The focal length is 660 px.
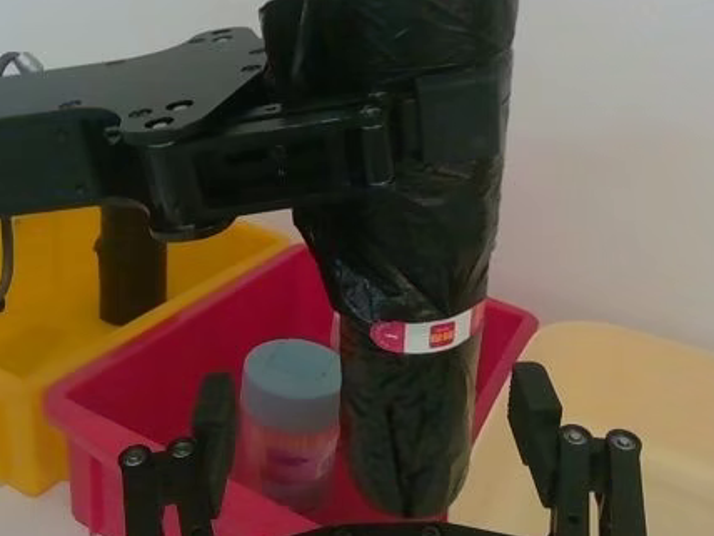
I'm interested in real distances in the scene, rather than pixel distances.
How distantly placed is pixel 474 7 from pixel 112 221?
36.6 cm

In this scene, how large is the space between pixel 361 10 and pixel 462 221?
52mm

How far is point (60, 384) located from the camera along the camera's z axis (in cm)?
30.1

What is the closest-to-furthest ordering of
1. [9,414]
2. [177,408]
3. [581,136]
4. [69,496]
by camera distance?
[9,414] → [69,496] → [177,408] → [581,136]

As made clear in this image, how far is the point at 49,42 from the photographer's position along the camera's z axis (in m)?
0.620

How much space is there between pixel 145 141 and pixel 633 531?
12.0cm

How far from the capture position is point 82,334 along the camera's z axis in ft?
1.502

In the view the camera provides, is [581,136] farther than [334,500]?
Yes

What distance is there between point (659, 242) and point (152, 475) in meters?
0.413

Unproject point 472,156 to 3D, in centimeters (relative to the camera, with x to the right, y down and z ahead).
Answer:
(2.5, -2.4, 14.2)

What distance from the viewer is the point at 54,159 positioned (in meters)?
0.148

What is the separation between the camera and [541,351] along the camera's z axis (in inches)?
15.77

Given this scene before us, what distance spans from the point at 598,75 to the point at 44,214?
406mm

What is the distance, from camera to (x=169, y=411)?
37.4 centimetres

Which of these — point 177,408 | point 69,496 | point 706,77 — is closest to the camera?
point 69,496

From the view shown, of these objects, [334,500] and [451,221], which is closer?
[451,221]

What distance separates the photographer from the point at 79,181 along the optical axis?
0.495ft

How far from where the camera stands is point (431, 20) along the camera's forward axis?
12.6 centimetres

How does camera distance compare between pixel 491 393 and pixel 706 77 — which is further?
pixel 706 77

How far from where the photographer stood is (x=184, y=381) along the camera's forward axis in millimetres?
381

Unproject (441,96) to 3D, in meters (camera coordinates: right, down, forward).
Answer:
(0.017, -0.035, 0.133)

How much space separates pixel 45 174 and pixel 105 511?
0.209 meters

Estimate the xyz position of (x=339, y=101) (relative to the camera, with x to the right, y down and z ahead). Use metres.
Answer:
(-0.004, -0.034, 0.135)
